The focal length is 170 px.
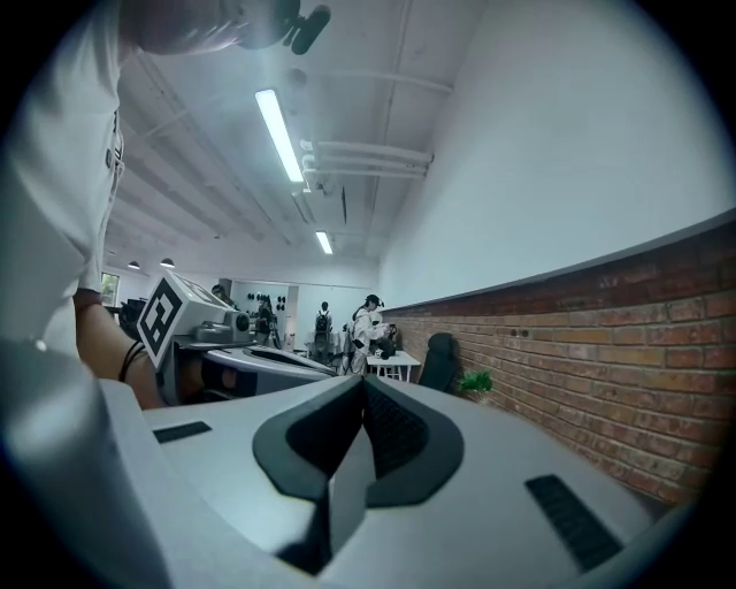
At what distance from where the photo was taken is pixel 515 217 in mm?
587

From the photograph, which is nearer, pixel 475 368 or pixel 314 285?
pixel 475 368

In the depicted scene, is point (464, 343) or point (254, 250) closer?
point (464, 343)

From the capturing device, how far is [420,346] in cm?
202.4

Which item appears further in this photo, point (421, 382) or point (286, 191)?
point (286, 191)

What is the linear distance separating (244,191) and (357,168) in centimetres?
253.3

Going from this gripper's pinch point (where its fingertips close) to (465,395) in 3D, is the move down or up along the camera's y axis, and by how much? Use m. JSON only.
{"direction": "down", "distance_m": 0.707}

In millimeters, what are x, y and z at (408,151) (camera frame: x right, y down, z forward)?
(400, -1376, 1446)

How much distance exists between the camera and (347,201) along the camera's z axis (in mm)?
3001

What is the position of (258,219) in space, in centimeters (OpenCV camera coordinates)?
(-285.1, -177.6, 382.8)

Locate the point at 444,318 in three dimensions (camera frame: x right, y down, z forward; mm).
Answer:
(694, 276, 1500)

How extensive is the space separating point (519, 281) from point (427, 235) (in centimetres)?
117.8

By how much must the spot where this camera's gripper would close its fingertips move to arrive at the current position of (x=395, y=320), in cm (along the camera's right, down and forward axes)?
(54.8, 61.8, 341.9)

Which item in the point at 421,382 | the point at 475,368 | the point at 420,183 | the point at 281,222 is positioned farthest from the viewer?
the point at 281,222

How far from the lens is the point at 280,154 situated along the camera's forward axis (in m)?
1.521

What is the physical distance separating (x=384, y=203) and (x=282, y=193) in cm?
201.0

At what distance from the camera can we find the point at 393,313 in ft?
12.137

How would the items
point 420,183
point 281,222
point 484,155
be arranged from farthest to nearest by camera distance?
point 281,222
point 420,183
point 484,155

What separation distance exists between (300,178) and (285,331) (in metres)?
4.762

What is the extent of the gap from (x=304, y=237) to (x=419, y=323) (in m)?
4.378

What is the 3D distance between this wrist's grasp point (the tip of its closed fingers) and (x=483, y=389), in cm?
85.6

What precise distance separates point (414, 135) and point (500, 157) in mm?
1358

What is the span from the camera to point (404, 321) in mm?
2831

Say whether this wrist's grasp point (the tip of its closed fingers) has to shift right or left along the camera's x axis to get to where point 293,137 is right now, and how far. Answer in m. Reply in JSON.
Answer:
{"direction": "left", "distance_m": 0.770}

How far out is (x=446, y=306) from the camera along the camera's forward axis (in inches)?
58.06

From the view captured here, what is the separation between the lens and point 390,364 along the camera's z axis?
190.6 cm

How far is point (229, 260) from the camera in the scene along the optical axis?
487.0cm
